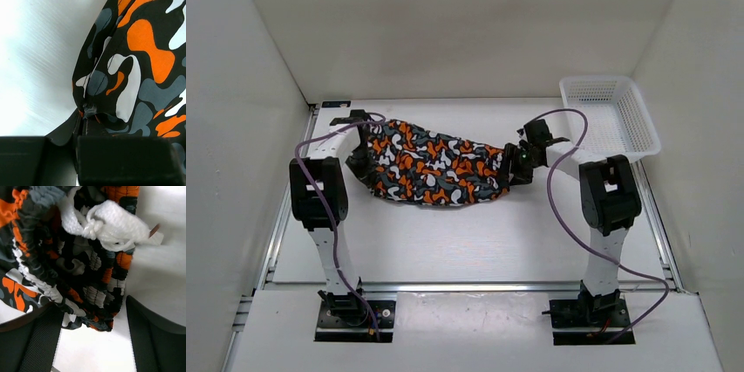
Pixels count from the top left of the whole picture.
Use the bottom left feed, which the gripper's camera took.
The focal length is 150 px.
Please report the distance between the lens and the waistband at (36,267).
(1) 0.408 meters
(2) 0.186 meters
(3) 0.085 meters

(3) 0.085 meters

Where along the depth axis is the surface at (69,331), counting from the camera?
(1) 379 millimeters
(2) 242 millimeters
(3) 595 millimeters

(2) 242 millimeters

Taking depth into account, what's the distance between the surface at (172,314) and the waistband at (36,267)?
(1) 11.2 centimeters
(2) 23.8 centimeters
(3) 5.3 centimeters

(1) 11.2 centimeters

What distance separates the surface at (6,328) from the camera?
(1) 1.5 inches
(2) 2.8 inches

(2) 2.8 inches

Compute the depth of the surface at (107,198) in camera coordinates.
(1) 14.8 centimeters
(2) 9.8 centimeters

(2) 9.8 centimeters

